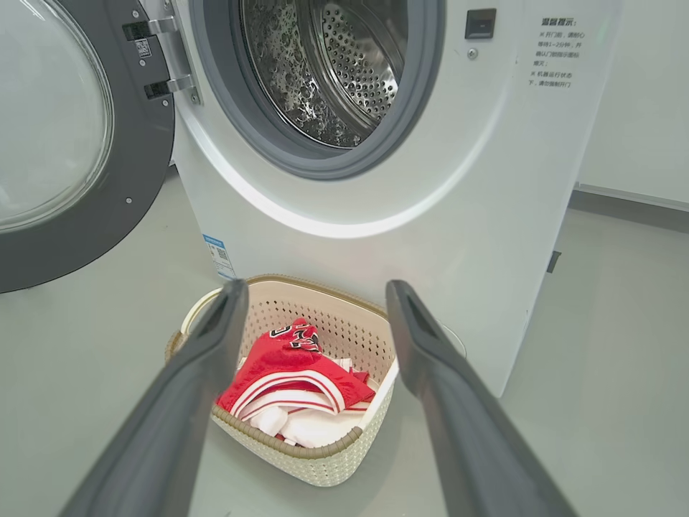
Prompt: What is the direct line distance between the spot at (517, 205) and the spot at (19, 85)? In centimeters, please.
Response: About 54.3 centimeters, straight-line.

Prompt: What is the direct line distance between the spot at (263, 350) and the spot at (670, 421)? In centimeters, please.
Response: About 55.3 centimeters, straight-line.

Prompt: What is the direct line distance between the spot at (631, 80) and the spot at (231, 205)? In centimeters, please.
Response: About 81.1 centimeters, straight-line.

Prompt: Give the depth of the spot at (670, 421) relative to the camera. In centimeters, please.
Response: Looks like 49.9 centimeters.

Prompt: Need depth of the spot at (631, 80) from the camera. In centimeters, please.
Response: It's roughly 73.1 centimeters from the lens.

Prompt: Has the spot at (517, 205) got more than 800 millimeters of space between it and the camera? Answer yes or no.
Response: no

